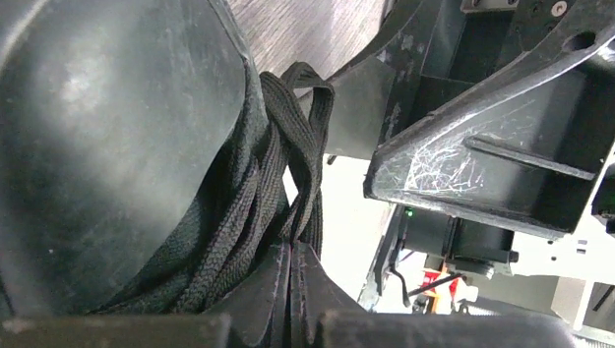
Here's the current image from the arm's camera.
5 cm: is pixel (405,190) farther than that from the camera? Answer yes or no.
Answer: yes
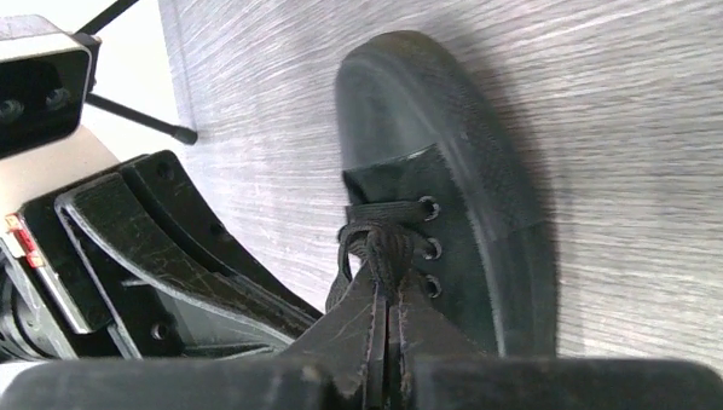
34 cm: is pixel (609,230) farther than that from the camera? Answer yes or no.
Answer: no
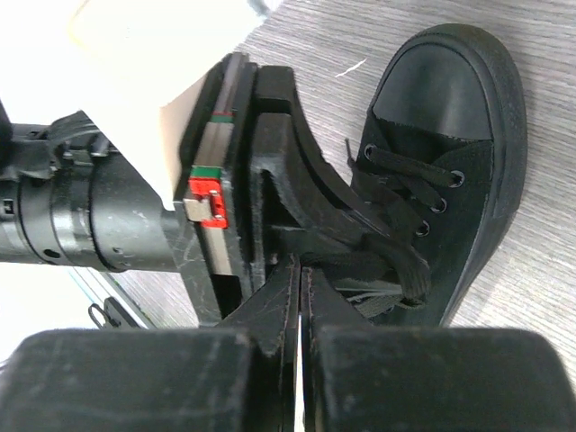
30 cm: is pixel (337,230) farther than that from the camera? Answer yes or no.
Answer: no
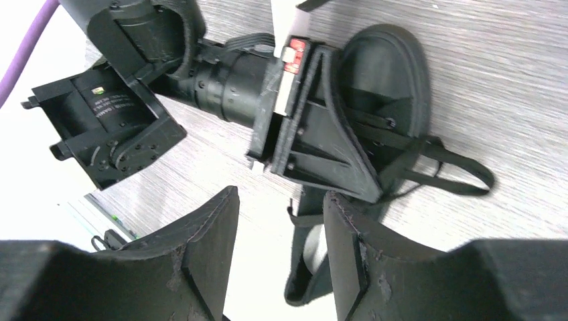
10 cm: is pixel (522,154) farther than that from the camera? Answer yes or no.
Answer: yes
